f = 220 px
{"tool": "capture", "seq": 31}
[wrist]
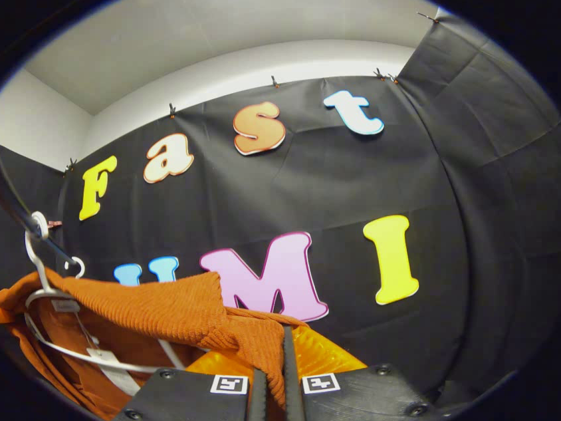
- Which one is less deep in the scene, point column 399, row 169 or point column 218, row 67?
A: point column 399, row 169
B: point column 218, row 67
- A
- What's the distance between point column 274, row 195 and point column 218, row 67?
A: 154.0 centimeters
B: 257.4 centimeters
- A
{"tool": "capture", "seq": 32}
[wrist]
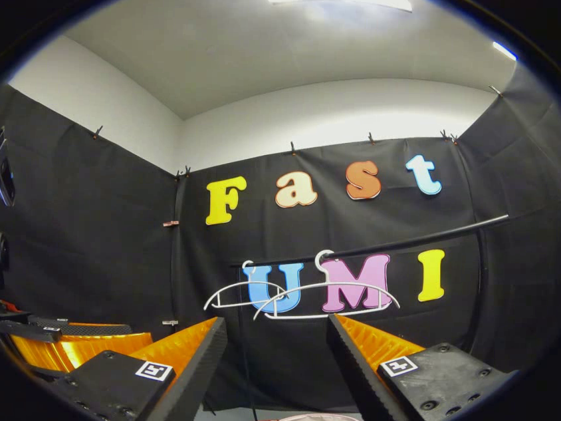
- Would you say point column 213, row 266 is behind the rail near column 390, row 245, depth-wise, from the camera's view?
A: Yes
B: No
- A
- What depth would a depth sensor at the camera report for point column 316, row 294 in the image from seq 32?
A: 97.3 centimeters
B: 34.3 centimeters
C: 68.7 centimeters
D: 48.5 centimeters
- A
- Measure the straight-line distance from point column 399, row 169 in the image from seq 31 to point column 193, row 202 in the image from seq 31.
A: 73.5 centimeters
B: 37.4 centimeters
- A
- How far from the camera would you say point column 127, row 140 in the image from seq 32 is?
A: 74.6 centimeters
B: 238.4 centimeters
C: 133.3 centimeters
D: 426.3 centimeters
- C
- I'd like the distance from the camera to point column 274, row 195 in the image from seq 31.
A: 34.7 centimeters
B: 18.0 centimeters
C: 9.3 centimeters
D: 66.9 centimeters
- D
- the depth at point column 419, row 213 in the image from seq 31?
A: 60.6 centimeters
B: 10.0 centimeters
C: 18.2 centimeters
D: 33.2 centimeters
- A
